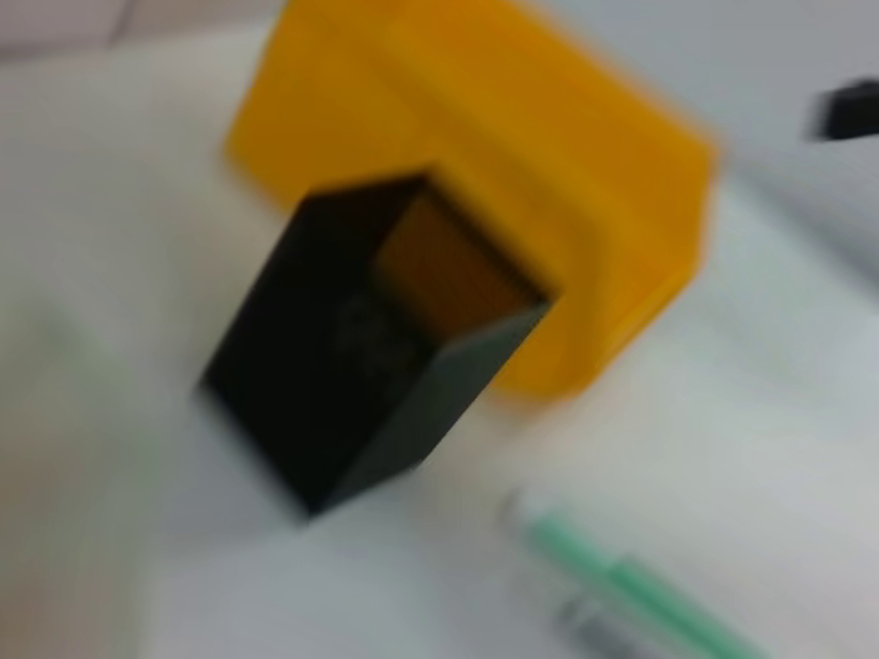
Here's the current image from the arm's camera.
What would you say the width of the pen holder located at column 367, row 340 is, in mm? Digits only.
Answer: 118
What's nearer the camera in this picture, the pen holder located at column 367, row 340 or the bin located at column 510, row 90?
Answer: pen holder
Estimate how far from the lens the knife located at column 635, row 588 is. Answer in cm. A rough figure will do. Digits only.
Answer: 44
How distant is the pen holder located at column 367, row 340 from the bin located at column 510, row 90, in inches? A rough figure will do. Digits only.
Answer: 10
